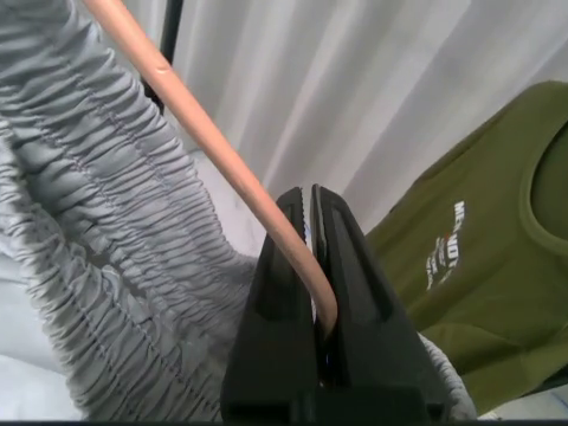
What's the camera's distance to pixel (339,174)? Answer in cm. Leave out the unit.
128.2
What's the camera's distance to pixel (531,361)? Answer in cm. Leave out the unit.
35.8
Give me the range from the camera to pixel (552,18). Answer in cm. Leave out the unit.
77.4
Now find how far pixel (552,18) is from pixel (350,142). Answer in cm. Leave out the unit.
57.1
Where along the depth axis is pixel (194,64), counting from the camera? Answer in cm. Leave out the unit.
125.5
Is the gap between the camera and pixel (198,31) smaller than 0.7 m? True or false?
False
